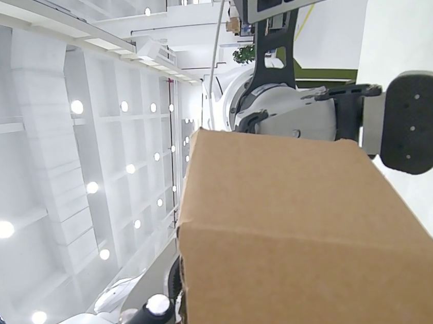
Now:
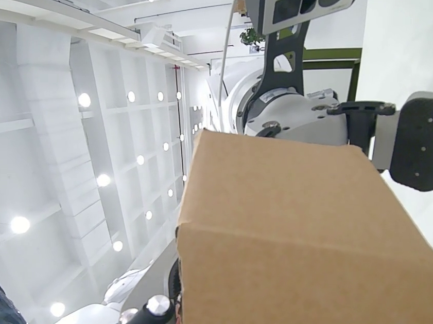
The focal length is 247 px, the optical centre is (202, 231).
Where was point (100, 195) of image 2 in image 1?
[89, 202]
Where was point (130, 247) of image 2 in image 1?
[117, 255]
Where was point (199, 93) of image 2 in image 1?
[191, 107]
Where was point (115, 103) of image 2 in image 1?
[107, 112]
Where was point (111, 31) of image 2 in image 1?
[107, 42]
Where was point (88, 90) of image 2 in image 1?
[82, 97]
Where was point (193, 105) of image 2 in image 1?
[185, 118]
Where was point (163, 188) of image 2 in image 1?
[153, 198]
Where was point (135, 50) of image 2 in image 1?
[130, 62]
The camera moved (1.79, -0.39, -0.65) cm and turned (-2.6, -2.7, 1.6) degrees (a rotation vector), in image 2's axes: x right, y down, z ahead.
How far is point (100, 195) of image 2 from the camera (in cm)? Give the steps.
In image 1: (89, 202)
Lens distortion: small
Corrected for the turn = (89, 202) rotated by (2.6, 2.7, -1.6) degrees = (101, 194)
Parallax in x = 101 - 100 = 1 px, too small to triangulate
Depth by eye ≈ 510.8 cm
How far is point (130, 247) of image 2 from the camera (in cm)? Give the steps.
In image 1: (117, 255)
Lens distortion: small
Corrected for the turn = (117, 255) rotated by (2.6, 2.7, -1.6) degrees = (131, 246)
Parallax in x = 131 - 130 = 1 px, too small to triangulate
Depth by eye ≈ 559.1 cm
